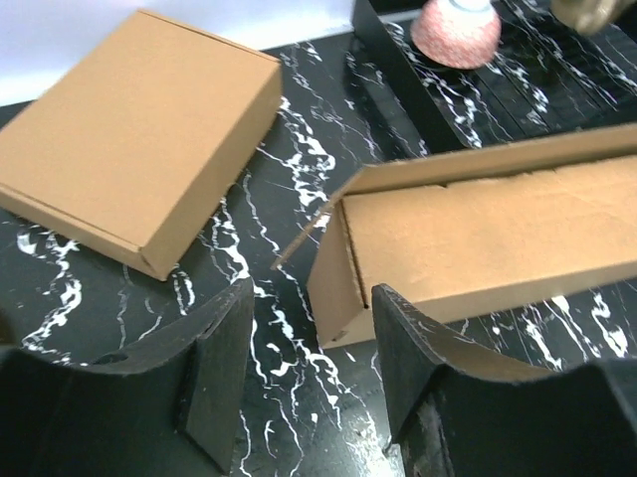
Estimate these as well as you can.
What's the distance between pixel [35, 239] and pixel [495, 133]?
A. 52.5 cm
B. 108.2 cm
A
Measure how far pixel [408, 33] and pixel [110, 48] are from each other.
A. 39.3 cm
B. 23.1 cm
A
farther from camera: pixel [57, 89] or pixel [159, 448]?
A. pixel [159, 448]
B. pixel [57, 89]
B
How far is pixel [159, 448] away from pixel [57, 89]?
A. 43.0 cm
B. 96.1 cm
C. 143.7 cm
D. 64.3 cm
A
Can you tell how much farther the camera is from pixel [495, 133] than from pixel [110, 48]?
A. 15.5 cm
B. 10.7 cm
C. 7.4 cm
C
